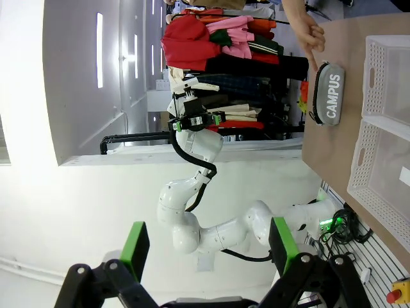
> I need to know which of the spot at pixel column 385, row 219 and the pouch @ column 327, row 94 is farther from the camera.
the pouch @ column 327, row 94
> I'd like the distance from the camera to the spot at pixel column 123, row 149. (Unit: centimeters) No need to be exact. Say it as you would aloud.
two hundred thirty-two centimetres
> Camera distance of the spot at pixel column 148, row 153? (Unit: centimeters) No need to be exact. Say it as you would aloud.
two hundred thirteen centimetres
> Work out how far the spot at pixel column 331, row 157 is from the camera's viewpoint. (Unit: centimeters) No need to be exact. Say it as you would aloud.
seventy-five centimetres
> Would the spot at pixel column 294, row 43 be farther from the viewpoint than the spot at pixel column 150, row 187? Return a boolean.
true
